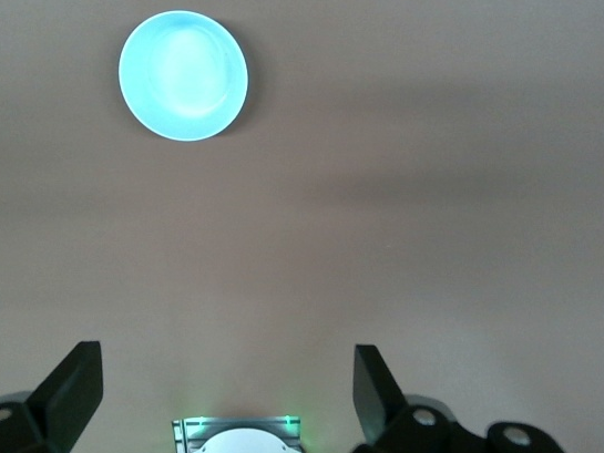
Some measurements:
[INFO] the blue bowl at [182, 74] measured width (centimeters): 12
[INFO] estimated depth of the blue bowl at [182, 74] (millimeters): 441
